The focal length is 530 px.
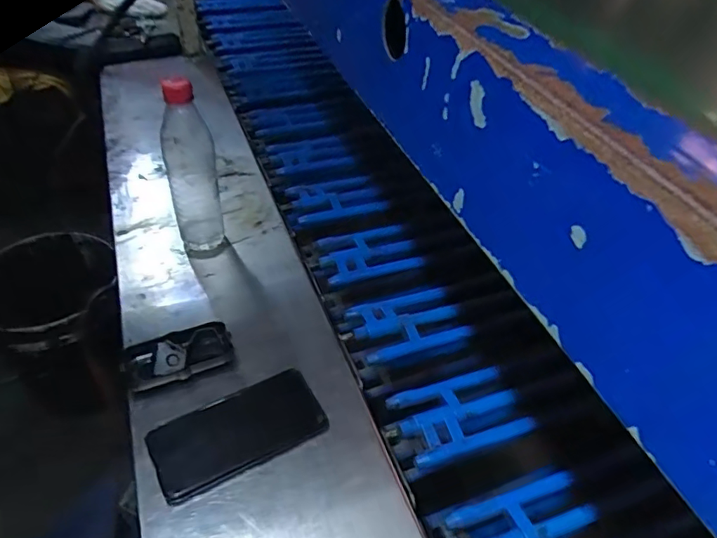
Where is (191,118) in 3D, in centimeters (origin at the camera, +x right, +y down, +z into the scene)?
(-18.8, -16.9, 59.6)

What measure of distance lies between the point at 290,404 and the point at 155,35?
3.279 ft

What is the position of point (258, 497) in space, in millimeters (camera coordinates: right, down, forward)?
(-91, 206, 479)

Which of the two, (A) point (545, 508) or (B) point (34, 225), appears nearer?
(A) point (545, 508)

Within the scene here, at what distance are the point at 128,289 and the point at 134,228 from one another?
110 mm

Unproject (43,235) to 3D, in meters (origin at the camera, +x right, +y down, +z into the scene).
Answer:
(-0.740, -0.078, 1.246)

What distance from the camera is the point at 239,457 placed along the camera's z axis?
50.2cm

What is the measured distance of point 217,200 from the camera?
0.684 m

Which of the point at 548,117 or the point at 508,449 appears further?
the point at 508,449

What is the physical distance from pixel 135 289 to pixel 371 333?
295 millimetres

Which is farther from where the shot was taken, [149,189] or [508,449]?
[149,189]

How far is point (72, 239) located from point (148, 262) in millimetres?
690

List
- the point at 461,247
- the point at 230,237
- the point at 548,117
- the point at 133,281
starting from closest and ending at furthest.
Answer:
the point at 548,117, the point at 133,281, the point at 230,237, the point at 461,247

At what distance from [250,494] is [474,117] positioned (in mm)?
403

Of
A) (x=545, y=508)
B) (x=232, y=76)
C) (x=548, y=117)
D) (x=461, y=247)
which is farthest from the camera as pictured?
(x=232, y=76)

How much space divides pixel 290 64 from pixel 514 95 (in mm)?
1074

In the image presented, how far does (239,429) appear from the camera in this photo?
52.4cm

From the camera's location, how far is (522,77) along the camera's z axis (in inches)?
7.21

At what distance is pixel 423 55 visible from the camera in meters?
0.249

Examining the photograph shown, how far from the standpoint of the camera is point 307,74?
3.692 ft

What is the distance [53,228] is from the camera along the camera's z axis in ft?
4.059

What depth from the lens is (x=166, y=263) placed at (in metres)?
0.688

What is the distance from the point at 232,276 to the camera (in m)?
0.680
